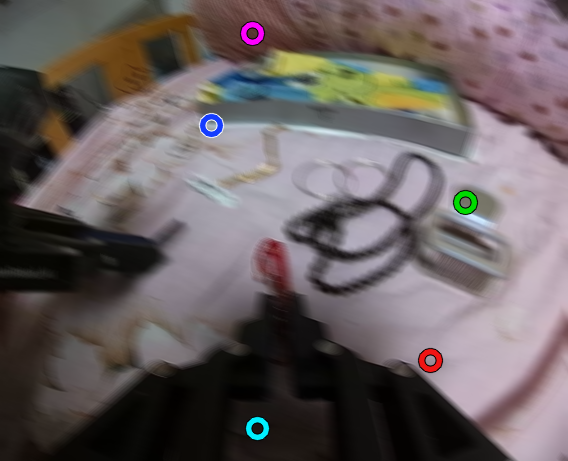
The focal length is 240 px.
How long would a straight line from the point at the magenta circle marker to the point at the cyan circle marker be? 628 mm
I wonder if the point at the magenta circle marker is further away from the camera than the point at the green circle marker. yes
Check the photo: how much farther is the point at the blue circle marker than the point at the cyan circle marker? 223 mm
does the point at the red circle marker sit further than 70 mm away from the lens yes
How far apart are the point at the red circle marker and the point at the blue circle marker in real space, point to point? 351 mm
